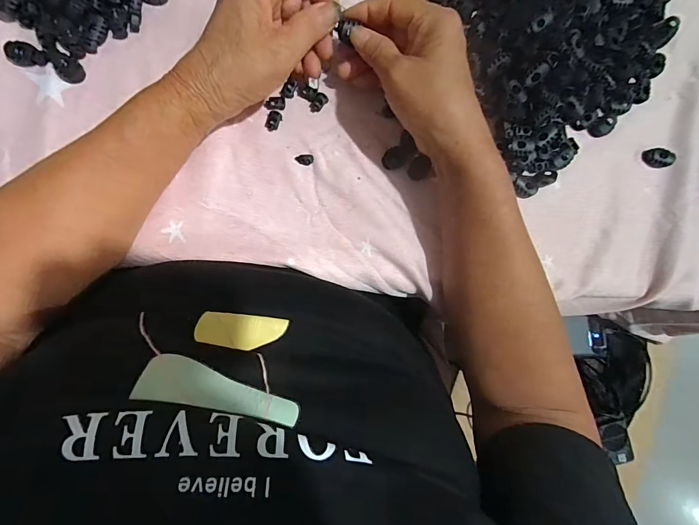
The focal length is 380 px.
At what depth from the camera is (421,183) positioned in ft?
1.080

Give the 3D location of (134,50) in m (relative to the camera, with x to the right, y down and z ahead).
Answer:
(-0.179, -0.177, 0.315)

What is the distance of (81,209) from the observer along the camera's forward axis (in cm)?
25.0

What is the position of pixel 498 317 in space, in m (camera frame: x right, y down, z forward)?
(0.112, 0.042, 0.283)

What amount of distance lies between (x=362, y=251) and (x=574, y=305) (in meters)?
0.220

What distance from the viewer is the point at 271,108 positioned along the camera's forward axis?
1.052 feet

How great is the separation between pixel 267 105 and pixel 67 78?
6.24 inches

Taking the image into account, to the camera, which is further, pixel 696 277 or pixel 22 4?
pixel 696 277

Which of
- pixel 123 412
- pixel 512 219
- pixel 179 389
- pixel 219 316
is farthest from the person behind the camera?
pixel 512 219

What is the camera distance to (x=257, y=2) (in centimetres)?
24.9

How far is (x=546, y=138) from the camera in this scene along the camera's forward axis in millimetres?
331

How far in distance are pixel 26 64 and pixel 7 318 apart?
0.206 m

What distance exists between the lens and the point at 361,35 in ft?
0.936

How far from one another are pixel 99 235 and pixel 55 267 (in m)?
0.032

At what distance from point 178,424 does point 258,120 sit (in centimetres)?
24.7

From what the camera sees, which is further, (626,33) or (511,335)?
(626,33)

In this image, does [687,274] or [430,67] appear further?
[687,274]

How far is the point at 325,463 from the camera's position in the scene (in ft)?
0.542

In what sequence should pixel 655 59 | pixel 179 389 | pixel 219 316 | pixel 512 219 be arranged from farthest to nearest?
pixel 655 59 > pixel 512 219 > pixel 219 316 > pixel 179 389

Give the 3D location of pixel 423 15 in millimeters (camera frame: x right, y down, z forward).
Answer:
(51, -170, 261)

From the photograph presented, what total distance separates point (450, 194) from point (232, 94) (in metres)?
0.173

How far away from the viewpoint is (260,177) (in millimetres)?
316

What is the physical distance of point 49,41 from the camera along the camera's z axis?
29.9 centimetres
